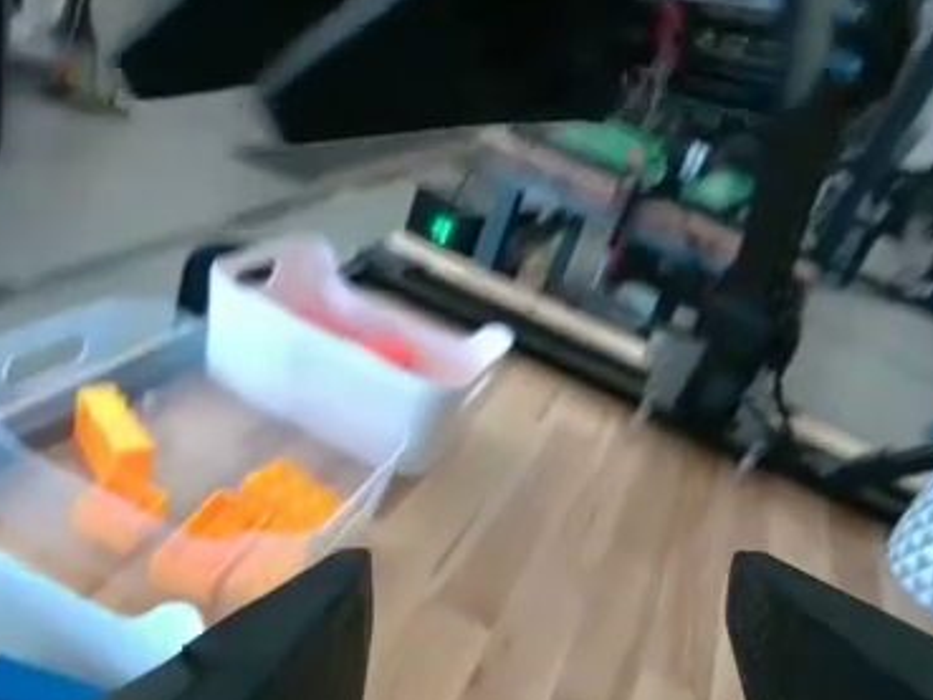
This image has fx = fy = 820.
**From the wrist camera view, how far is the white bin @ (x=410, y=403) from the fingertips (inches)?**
16.4

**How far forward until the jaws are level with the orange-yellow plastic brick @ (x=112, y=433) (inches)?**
12.5

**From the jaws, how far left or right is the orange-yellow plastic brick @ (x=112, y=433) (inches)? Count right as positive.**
-8.4

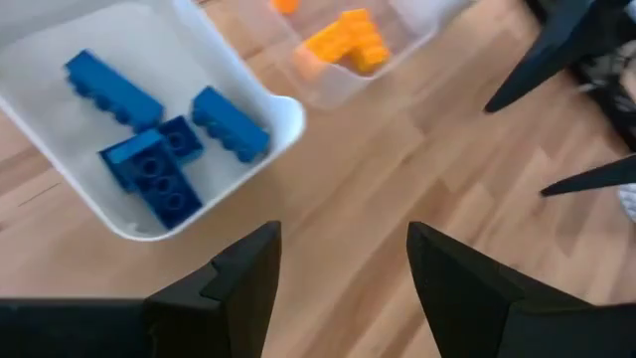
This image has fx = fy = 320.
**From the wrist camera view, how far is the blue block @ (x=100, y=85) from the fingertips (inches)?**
8.3

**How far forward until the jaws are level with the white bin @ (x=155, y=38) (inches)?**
7.8

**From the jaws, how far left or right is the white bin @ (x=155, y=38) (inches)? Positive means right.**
-5.9

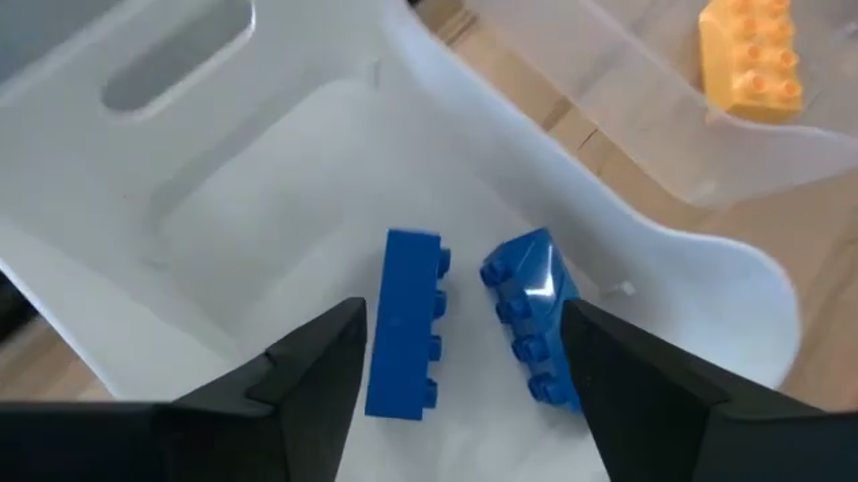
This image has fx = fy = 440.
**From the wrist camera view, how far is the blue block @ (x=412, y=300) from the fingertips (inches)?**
1.8

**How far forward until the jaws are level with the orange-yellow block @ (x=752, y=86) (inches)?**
4.4

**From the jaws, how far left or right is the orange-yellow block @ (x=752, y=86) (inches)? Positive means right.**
5.3

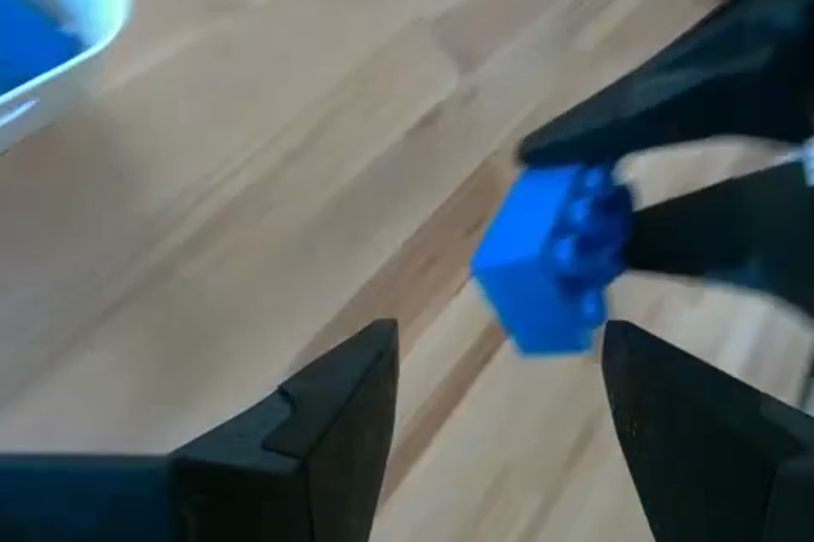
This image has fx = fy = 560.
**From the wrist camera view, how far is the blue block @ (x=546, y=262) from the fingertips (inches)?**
1.6

